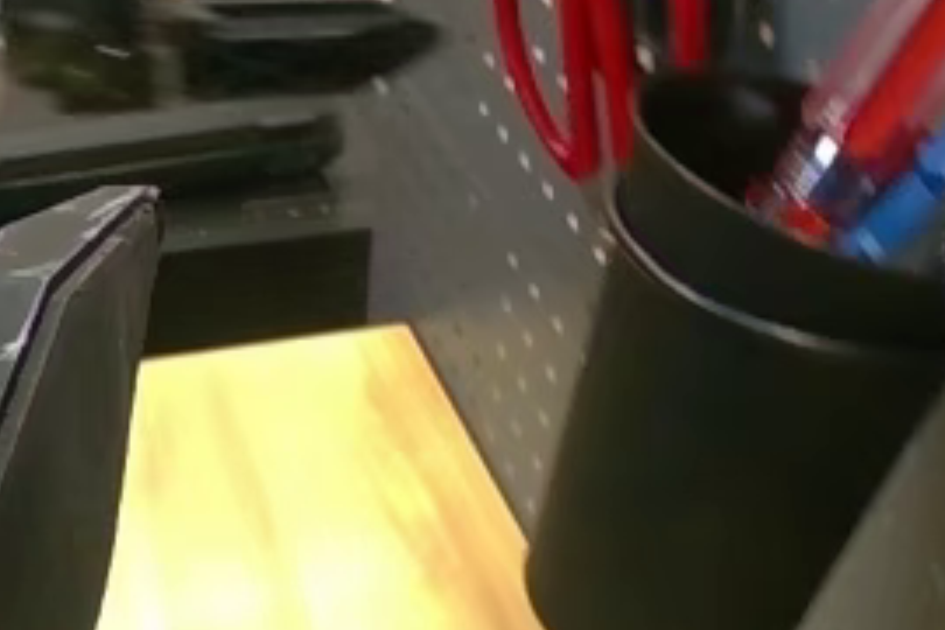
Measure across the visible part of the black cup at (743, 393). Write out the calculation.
Actual size ≈ 6.3 cm
Endpoints: (584, 357), (912, 431)
Size in pixels = √((912 − 584)² + (431 − 357)²) = 336 px
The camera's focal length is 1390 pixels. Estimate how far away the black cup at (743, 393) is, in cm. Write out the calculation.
Distance = focal length × actual size ÷ size in pixels = 1390 × 6.3 ÷ 336 = 26.1 cm
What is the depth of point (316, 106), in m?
1.059
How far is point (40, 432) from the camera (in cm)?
9.4
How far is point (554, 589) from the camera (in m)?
0.294
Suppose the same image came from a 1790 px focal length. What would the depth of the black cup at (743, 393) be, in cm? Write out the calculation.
Distance = focal length × actual size ÷ size in pixels = 1790 × 6.3 ÷ 336 = 33.6 cm
